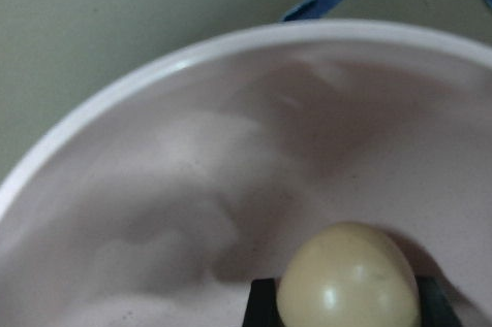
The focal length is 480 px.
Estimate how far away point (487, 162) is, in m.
0.140
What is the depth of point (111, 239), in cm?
13.6
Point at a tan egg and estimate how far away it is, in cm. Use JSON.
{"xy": [350, 305], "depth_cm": 12.5}
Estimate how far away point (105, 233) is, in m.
0.134
